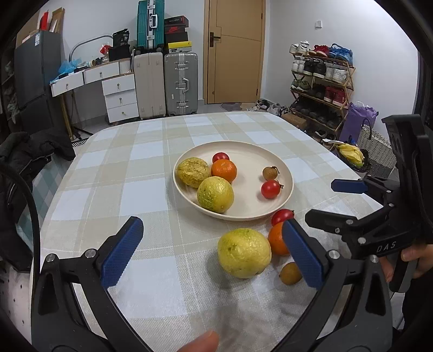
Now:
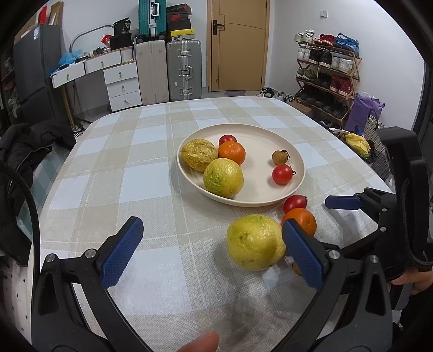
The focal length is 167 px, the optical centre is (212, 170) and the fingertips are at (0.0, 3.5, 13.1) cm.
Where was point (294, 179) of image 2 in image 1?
[283, 193]
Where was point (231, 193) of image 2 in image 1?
[222, 209]
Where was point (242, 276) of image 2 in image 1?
[232, 282]
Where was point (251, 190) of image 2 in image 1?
[241, 205]
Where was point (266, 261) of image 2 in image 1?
[252, 270]
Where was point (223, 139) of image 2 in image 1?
[217, 157]
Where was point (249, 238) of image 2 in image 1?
[237, 249]
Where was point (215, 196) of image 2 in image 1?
[208, 211]
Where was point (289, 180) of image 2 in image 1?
[277, 195]
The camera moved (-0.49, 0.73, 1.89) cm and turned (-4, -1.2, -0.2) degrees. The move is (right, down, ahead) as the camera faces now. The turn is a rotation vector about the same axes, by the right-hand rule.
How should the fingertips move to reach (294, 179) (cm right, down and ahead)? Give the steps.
Same point in image 1: (283, 193)
Lens distortion: small
Corrected for the turn = (283, 193) rotated by (4, 1.2, 0.2) degrees = (287, 182)
Shift in x = 287 - 294 = -7 px, too small to triangulate
Depth by eye ≈ 23.2 cm
Right of the camera ≈ 12.6 cm
Down from the camera ≈ 1.4 cm
Offset = (right, down, depth) - fingertips = (12.6, 1.4, 23.2) - (0.0, 3.5, 13.1) = (12.6, -2.1, 10.1) cm
Is that point where the fingertips would close? no
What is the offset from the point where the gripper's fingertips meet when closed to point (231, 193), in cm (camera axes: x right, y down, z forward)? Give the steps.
Same point in image 1: (222, 209)
Lens distortion: small
Corrected for the turn = (222, 209) rotated by (4, 1.2, 0.2) degrees = (225, 197)
Shift in x = 225 - 231 = -6 px, too small to triangulate
Depth by eye ≈ 18.9 cm
Right of the camera ≈ 2.3 cm
Down from the camera ≈ 2.7 cm
Offset = (right, down, depth) - fingertips = (2.3, 2.7, 18.9) - (0.0, 3.5, 13.1) = (2.3, -0.8, 5.8) cm
Is that point where the fingertips would close? no
